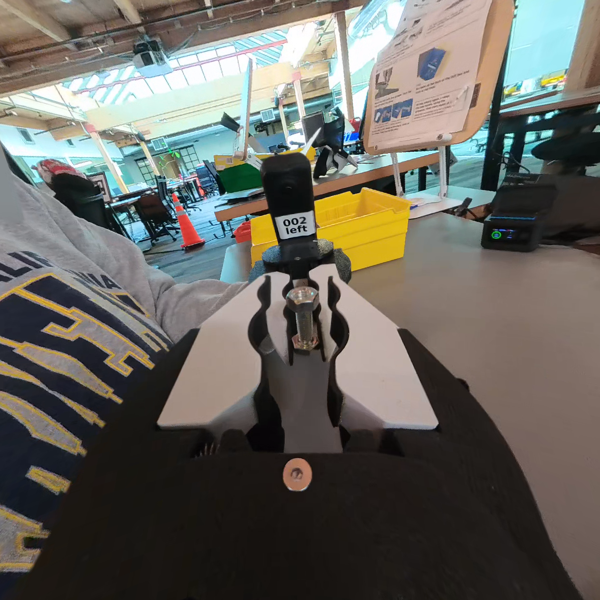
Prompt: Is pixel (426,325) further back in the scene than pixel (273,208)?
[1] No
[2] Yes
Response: [2] Yes

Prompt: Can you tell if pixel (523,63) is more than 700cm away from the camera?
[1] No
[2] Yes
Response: [1] No

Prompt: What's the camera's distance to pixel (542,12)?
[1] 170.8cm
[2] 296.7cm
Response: [2] 296.7cm

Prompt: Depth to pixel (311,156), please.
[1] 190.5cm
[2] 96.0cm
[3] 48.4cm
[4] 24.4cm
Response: [1] 190.5cm

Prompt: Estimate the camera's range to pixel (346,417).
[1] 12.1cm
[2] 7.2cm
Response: [2] 7.2cm

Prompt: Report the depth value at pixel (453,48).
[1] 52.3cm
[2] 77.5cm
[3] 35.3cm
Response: [1] 52.3cm

